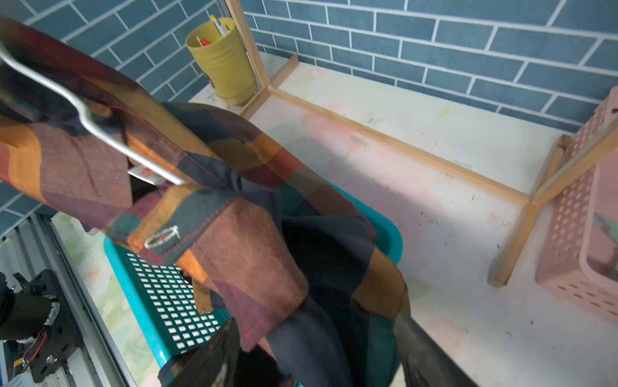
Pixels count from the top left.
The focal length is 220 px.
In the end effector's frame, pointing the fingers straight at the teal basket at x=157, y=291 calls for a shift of 209mm to the left and 142mm down.
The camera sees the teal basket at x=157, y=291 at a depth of 290mm.
